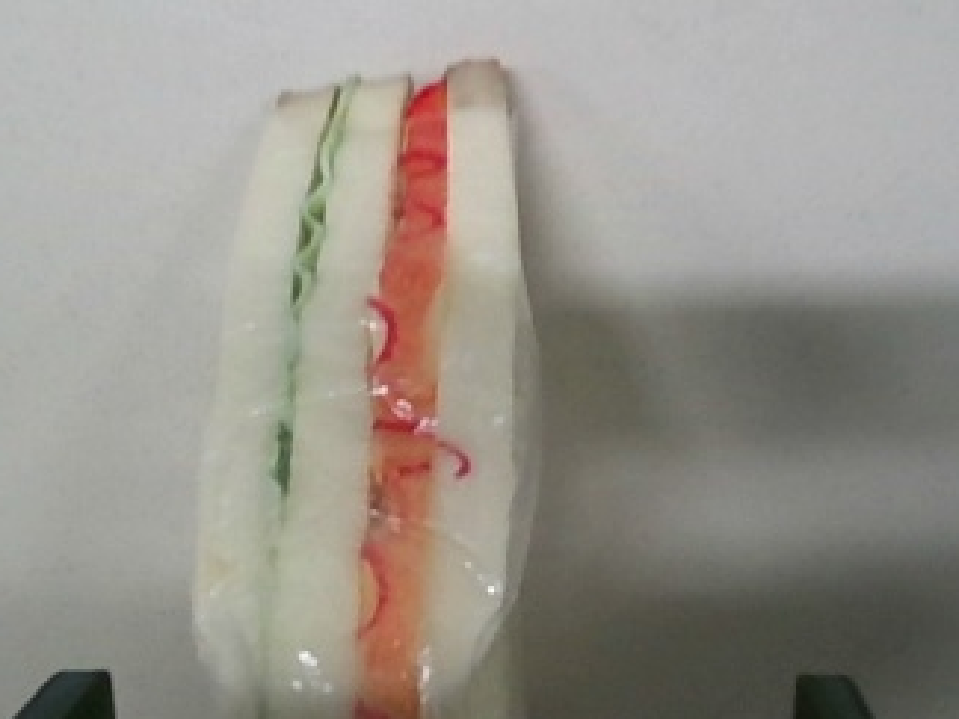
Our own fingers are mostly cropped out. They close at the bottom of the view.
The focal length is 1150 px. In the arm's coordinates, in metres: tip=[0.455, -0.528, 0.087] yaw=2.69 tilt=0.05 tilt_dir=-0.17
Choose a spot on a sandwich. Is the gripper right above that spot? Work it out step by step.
Sandwich: pixel (356, 513)
Spot straight below the gripper: (464, 690)
Gap right in the image ≈ -0.015 m
Gap up in the image ≈ 0.025 m
Image right, in the arm's axes = (cos(yaw), sin(yaw)) = (cos(2.69), sin(2.69)) = (-0.900, 0.436)
Image up, in the arm's axes = (-sin(yaw), cos(yaw)) = (-0.436, -0.900)
Move = gap right × image right + gap up × image up = -0.015 × (-0.900, 0.436) + 0.025 × (-0.436, -0.900) = (0.003, -0.029) m
Goal = tip + move = (0.455, -0.528) + (0.003, -0.029) = (0.458, -0.557) m
Length of the move = √(0.003² + (-0.029)²) = 0.029 m
Lined up (within 0.02 m)? 0.029 ≥ 0.02, so no
